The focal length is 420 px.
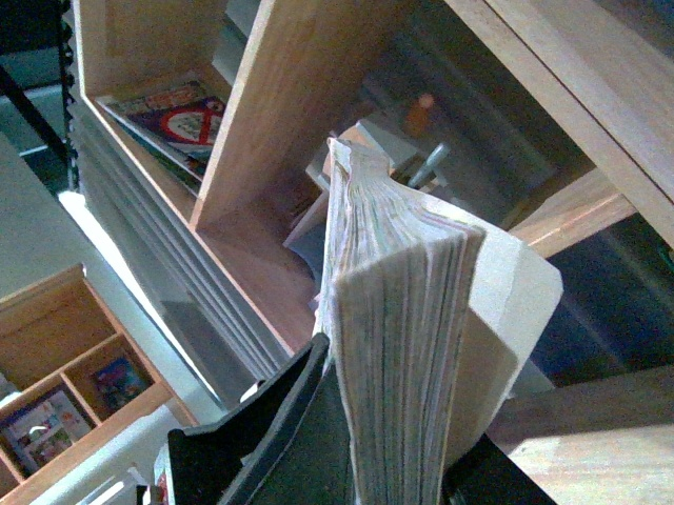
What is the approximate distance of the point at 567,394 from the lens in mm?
751

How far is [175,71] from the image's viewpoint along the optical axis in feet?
2.71

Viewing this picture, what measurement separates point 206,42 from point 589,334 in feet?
2.98

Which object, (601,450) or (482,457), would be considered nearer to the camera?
(482,457)

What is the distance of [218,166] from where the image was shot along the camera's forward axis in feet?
1.90

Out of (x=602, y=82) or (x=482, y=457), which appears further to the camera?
(x=602, y=82)

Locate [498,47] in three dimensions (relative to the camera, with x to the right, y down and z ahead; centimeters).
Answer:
(10.8, -14.0, 27.8)

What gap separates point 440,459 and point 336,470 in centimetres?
1.6

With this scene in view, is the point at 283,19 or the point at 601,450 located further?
the point at 601,450

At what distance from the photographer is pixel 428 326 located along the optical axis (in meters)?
0.06

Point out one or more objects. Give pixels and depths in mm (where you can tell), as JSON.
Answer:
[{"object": "thick book", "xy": [400, 317], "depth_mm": 60}, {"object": "wooden tray", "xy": [63, 390]}]

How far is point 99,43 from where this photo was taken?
0.67 m

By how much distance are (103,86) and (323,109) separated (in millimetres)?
409

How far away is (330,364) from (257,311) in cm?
66.5

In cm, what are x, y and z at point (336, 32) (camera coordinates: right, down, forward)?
(-0.1, -26.7, 49.3)

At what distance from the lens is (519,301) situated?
8.3cm

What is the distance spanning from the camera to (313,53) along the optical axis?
1.623 ft

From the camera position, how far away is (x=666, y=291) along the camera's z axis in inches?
25.29
